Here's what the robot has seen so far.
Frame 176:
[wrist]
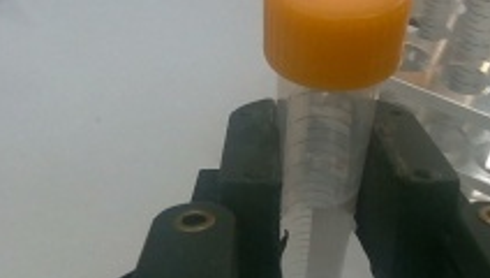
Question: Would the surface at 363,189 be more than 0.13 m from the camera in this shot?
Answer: nope

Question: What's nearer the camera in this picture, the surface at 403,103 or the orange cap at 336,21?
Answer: the orange cap at 336,21

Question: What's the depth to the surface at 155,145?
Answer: 0.260 m

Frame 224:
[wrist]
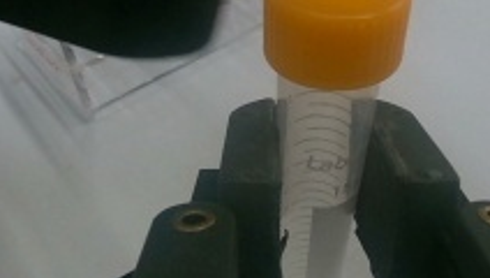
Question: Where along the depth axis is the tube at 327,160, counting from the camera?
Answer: 0.075 m

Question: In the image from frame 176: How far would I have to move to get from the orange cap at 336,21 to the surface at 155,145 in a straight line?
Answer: 0.208 m

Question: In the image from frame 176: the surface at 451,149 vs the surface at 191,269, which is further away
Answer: the surface at 451,149

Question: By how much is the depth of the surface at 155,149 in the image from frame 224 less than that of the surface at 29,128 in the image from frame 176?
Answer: 0.037 m

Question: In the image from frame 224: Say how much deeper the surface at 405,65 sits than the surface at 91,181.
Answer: 0.049 m

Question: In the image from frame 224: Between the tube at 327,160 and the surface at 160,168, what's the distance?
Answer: 0.157 m

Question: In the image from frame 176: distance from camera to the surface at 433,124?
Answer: 0.190 m

